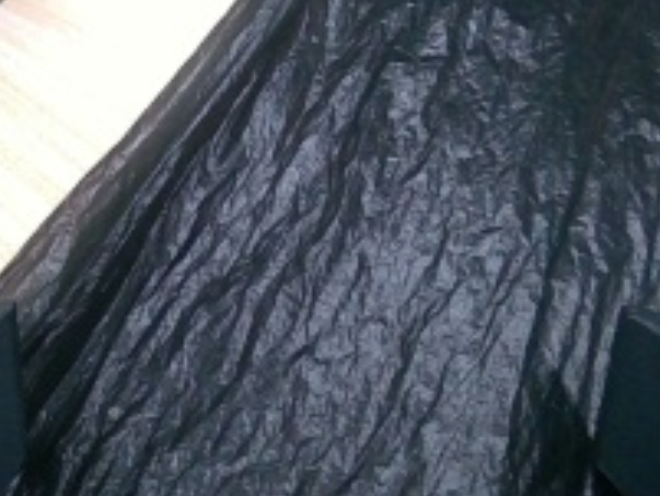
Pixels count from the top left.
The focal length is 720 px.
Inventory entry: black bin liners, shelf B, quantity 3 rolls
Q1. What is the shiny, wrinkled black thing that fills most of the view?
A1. Thin crinkled material, probably a plastic bag

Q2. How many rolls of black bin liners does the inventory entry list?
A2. 3 rolls

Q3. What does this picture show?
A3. It shows a close view of wrinkled, dark, plastic-looking material between two gripper fingers, with a bright pale surface in one corner.

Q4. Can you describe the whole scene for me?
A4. A dark, crinkled sheet of thin material, which looks like a plastic bag, fills most of the view, with long folds running through it. A pale, brightly lit surface shows at the upper left. Dark gripper fingers poke in at the lower left and right edges.

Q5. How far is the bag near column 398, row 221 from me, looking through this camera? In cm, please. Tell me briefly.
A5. 12.4 centimeters from the camera.

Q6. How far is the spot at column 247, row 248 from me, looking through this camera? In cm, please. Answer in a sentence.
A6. I'd say 11.8 centimeters.

